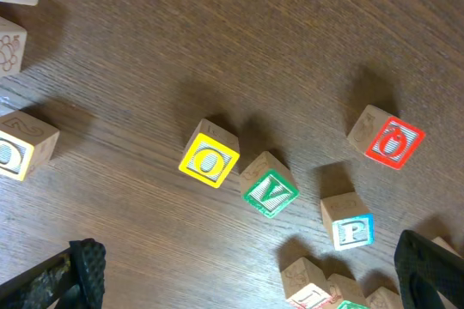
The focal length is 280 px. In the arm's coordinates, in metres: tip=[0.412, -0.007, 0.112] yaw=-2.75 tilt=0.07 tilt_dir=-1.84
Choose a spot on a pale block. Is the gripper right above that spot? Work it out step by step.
Pale block: pixel (15, 142)
Going straight down, the gripper lands at: (233, 152)
Error right in the image ≈ -0.133 m
Error up in the image ≈ 0.007 m
Image right, in the arm's axes = (cos(yaw), sin(yaw)) = (cos(-2.75), sin(-2.75)) = (-0.924, -0.382)
Image up, in the arm's axes = (-sin(yaw), cos(yaw)) = (0.382, -0.924)
Move = error right × image right + error up × image up = -0.133 × (-0.924, -0.382) + 0.007 × (0.382, -0.924) = (0.126, 0.044) m
Goal = tip + move = (0.412, -0.007) + (0.126, 0.044) = (0.538, 0.037) m
Distance to move = √(0.126² + 0.044²) = 0.133 m
Lined up (within 0.02 m)? 0.133 ≥ 0.02, so no
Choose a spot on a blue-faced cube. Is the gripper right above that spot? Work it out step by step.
Blue-faced cube: pixel (348, 220)
Going straight down, the gripper lands at: (233, 152)
Error right in the image ≈ 0.086 m
Error up in the image ≈ -0.055 m
Image right, in the arm's axes = (cos(yaw), sin(yaw)) = (cos(-2.75), sin(-2.75)) = (-0.924, -0.382)
Image up, in the arm's axes = (-sin(yaw), cos(yaw)) = (0.382, -0.924)
Move = error right × image right + error up × image up = 0.086 × (-0.924, -0.382) + (-0.055) × (0.382, -0.924) = (-0.100, 0.018) m
Goal = tip + move = (0.412, -0.007) + (-0.100, 0.018) = (0.312, 0.011) m
Distance to move = √((-0.100)² + 0.018²) = 0.102 m
Lined up (within 0.02 m)? 0.102 ≥ 0.02, so no
